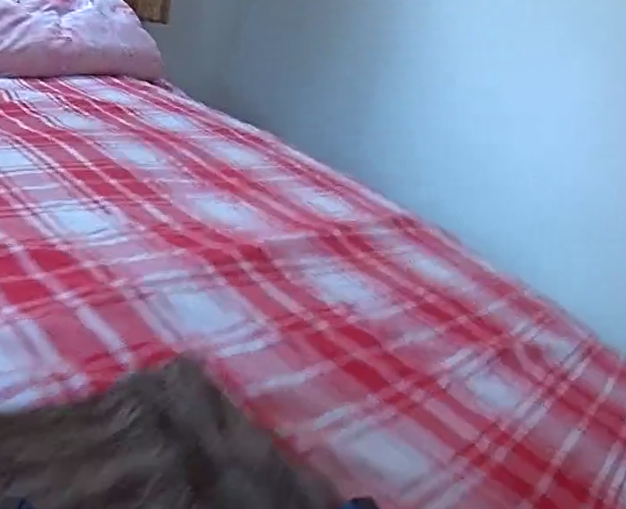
Input: Give the depth of the surface at 111,381 relative to the camera. Measure in centimetres. Don't use digits.
Output: twenty-nine centimetres
Input: Where along the depth axis is the surface at 57,368, counting from the camera, in centimetres? Don't use digits.
Output: twenty-eight centimetres
Input: Who's closer to the camera, the surface at 413,416 or the surface at 487,224?
Output: the surface at 413,416
Input: If I'm looking through this camera, how far away is the surface at 242,399, in centimetres? Don't use digits.
Output: thirty-two centimetres
